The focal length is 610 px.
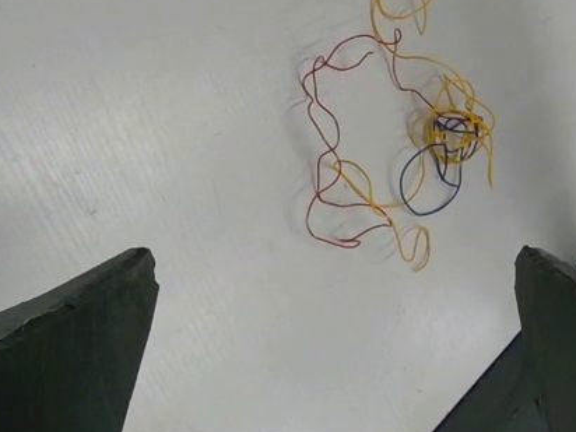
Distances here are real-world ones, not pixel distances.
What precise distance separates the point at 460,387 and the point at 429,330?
2.83 inches

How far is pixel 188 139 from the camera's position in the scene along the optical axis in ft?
1.257

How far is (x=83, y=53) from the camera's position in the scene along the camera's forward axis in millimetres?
345

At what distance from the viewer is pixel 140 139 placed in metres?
0.366

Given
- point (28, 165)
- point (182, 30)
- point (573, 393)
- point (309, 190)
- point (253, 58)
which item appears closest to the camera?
point (573, 393)

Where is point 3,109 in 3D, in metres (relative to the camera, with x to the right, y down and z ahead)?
(-0.148, -0.056, 0.325)

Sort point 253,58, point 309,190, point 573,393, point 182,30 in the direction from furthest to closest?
1. point 309,190
2. point 253,58
3. point 182,30
4. point 573,393

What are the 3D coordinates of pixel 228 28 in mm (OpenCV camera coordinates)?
(-39, -124, 396)

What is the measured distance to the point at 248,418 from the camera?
1.371 feet

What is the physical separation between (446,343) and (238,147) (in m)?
0.268

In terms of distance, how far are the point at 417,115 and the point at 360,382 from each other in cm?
22.4

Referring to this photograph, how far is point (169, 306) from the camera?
0.381 metres

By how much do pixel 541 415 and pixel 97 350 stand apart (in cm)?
62.2

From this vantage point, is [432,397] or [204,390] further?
[432,397]

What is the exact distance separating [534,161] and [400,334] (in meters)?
0.247

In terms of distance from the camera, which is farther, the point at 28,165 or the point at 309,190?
the point at 309,190

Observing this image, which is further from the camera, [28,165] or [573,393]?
[28,165]

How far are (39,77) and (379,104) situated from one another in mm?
251

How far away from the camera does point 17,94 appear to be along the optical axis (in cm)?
32.7

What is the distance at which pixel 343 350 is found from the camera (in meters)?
0.462

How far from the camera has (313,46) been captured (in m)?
0.436

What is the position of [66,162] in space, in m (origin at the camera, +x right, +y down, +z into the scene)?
(-0.122, -0.030, 0.343)

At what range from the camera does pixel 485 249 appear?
1.833 ft
